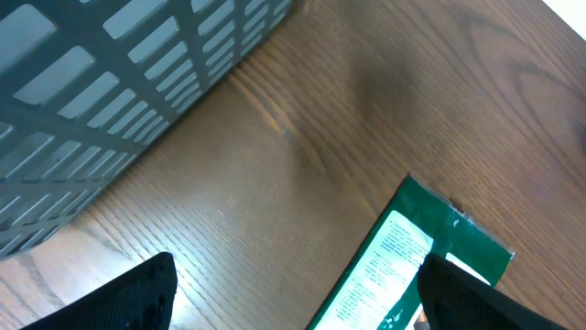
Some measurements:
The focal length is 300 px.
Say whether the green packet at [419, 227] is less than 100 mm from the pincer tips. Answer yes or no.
no
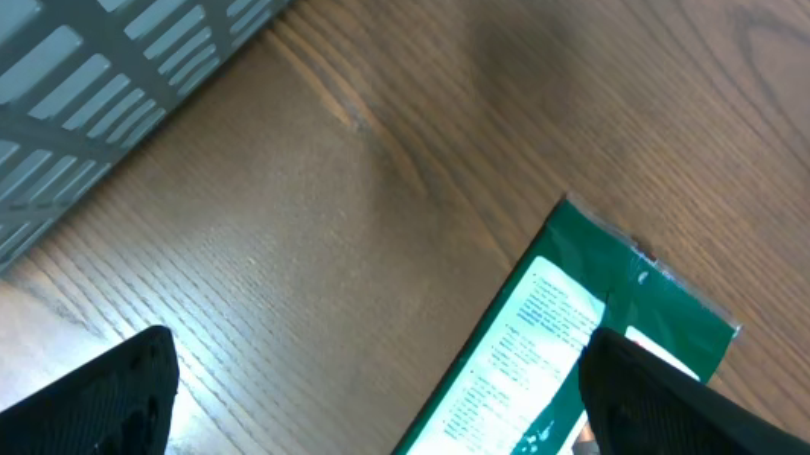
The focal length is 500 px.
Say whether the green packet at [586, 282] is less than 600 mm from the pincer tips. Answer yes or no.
yes
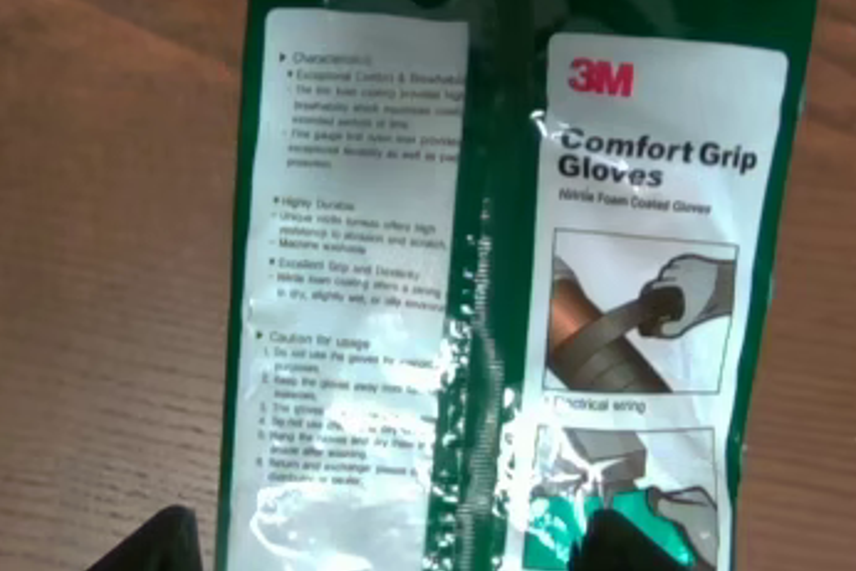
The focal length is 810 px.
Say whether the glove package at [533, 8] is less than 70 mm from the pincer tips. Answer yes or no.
no
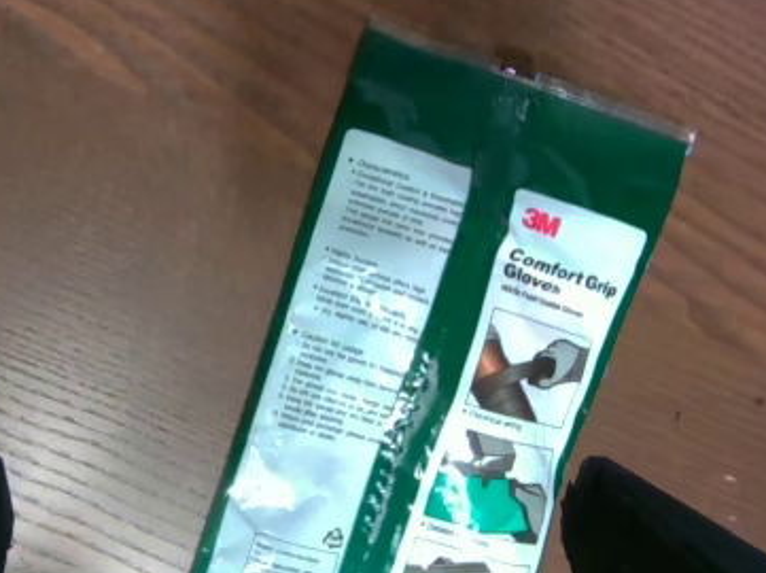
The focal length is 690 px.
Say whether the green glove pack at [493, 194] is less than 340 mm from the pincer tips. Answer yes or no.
yes
